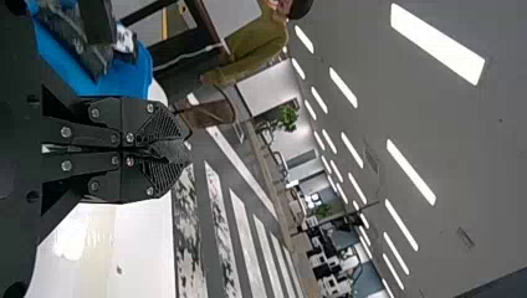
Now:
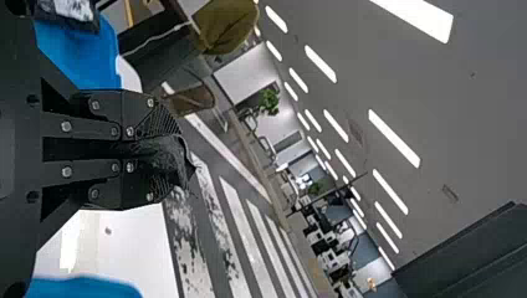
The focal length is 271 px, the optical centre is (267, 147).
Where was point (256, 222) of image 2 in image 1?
[260, 239]
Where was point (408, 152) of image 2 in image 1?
[424, 187]
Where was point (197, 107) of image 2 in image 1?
[217, 121]
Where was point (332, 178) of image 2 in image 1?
[342, 201]
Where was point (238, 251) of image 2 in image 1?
[238, 268]
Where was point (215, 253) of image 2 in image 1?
[216, 268]
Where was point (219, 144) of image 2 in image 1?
[232, 155]
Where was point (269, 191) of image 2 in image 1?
[276, 208]
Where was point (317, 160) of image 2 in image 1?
[329, 181]
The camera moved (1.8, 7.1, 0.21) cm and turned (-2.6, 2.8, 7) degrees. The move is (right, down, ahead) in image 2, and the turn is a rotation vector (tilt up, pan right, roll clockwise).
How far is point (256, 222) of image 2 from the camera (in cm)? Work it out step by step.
In image 1: (260, 239)
Lens distortion: small
Corrected for the turn = (260, 239) rotated by (2.6, -2.8, -7) degrees = (257, 227)
Shift in y = 227 - 222 = 5 px, too small to triangulate
Depth: about 439.7 cm
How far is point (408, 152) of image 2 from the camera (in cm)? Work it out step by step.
In image 1: (424, 187)
Lens distortion: small
Corrected for the turn = (424, 187) rotated by (2.6, -2.8, -7) degrees = (409, 156)
Shift in y = 156 - 152 = 4 px, too small to triangulate
Depth: about 420.2 cm
